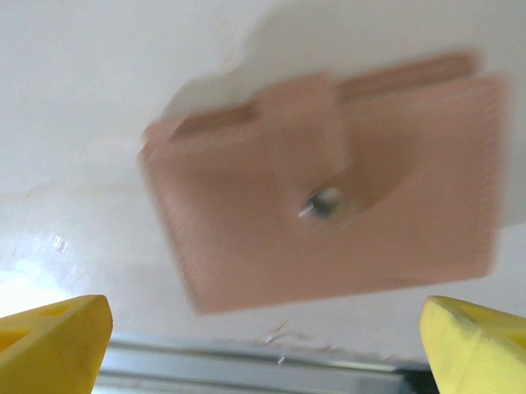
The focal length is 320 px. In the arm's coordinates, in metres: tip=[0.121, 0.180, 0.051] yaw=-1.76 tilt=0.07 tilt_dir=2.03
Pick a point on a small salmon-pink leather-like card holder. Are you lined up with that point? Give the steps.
Small salmon-pink leather-like card holder: at (247, 247)
Spot straight below the gripper: (268, 267)
Error right in the image ≈ -0.007 m
Error up in the image ≈ 0.008 m
Image right, in the arm's axes = (cos(yaw), sin(yaw)) = (cos(-1.76), sin(-1.76)) = (-0.188, -0.982)
Image up, in the arm's axes = (-sin(yaw), cos(yaw)) = (0.982, -0.188)
Move = error right × image right + error up × image up = -0.007 × (-0.188, -0.982) + 0.008 × (0.982, -0.188) = (0.009, 0.005) m
New position = tip + move = (0.121, 0.180) + (0.009, 0.005) = (0.130, 0.185) m
Distance to move = √(0.009² + 0.005²) = 0.010 m
Lined up (within 0.02 m)? 0.010 < 0.02, so yes
